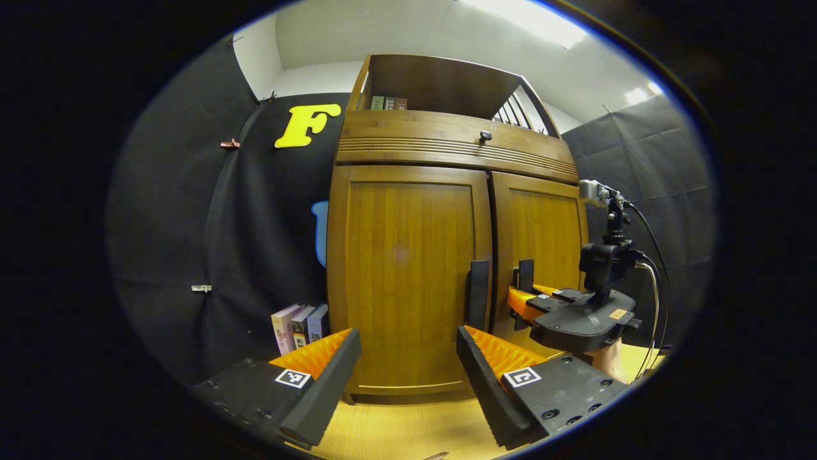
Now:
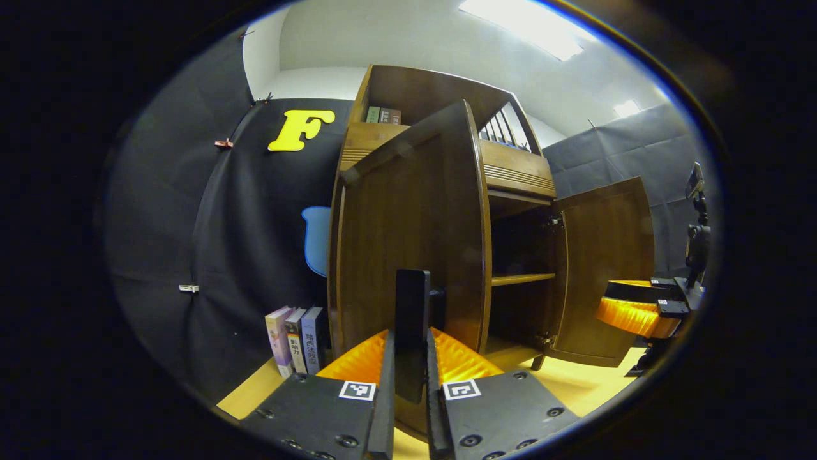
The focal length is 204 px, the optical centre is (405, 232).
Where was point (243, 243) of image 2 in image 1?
[254, 242]
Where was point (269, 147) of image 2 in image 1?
[276, 144]
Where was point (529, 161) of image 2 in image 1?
[548, 145]
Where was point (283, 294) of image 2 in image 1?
[296, 290]
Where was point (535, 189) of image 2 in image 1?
[557, 174]
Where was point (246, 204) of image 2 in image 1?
[255, 203]
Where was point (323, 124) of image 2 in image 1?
[329, 117]
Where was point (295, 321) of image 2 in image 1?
[300, 320]
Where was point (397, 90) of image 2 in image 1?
[400, 78]
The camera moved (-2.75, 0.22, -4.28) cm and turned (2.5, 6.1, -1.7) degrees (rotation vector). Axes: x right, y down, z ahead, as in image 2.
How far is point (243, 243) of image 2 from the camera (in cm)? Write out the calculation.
In image 1: (254, 242)
Lens distortion: too large to triangulate
Depth ≈ 63.8 cm
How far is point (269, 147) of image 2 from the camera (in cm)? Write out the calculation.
In image 1: (276, 144)
Lens distortion: too large to triangulate
Depth ≈ 71.9 cm
